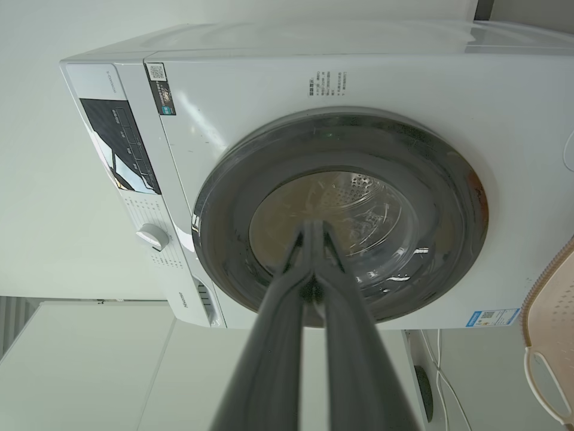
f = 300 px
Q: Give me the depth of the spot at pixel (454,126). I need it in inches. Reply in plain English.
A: 15.2 in from the camera.
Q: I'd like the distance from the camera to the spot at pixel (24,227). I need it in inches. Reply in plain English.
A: Depth: 56.2 in.
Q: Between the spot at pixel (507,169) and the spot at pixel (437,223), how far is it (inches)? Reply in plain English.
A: About 5.2 in, straight-line.
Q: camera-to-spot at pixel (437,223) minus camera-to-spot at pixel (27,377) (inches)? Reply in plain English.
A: Estimated -38.5 in.
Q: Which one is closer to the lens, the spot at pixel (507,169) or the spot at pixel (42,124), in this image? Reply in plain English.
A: The spot at pixel (507,169), I think.
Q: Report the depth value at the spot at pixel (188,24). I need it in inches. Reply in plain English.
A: The depth is 33.8 in.
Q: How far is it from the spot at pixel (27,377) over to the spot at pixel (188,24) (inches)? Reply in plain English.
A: Looks like 68.4 in.
